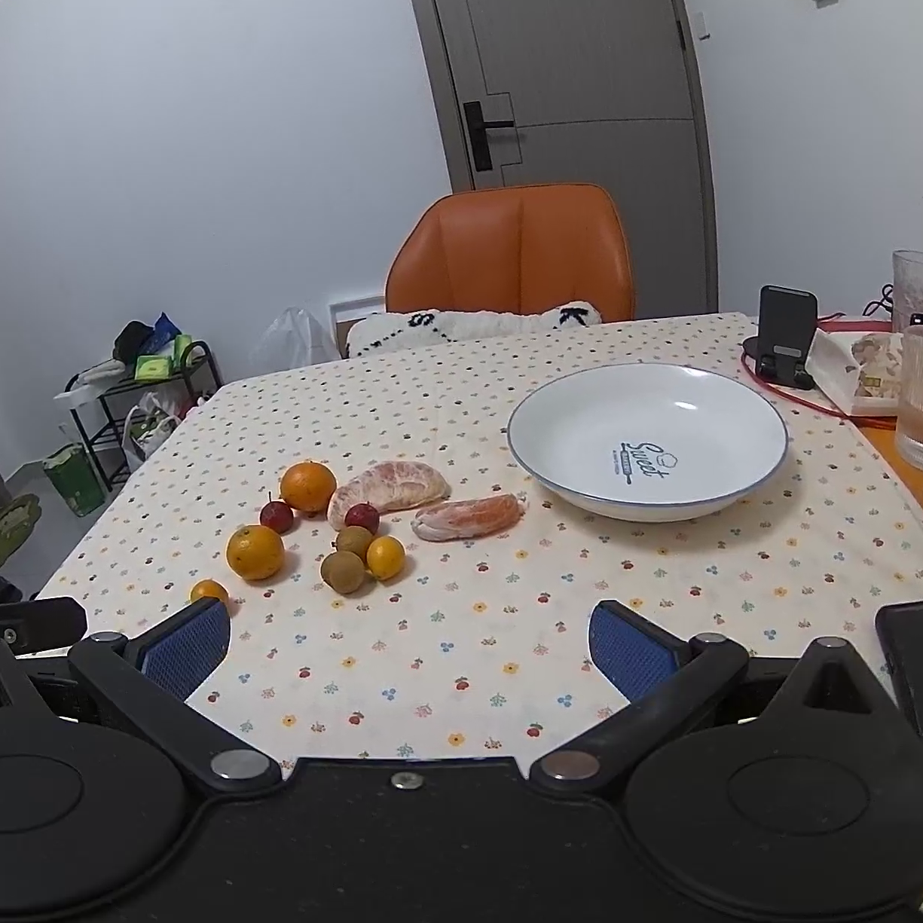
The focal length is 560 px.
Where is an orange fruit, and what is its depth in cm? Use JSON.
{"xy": [254, 550], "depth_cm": 36.0}
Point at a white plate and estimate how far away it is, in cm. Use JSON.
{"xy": [647, 441], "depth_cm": 41.1}
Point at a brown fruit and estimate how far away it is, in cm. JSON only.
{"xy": [342, 570], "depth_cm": 33.8}
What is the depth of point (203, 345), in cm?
199.4
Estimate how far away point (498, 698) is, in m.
0.258
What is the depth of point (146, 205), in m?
1.761
